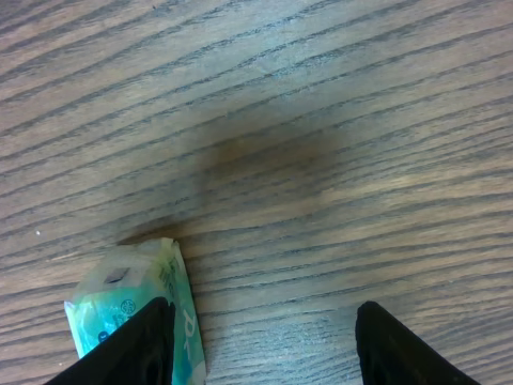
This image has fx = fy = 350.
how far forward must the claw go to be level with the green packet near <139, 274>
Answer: 17 mm
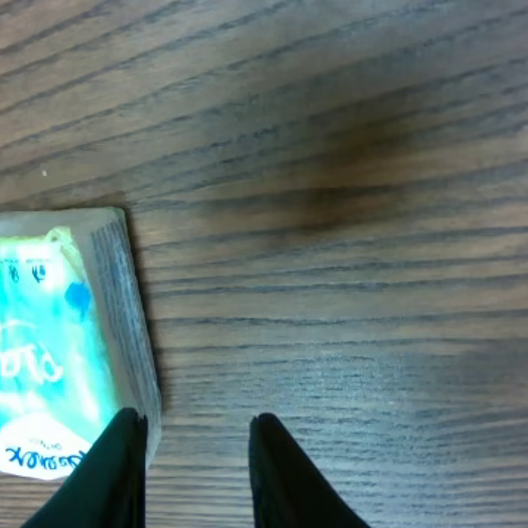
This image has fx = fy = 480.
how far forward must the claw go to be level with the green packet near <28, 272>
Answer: 29 mm
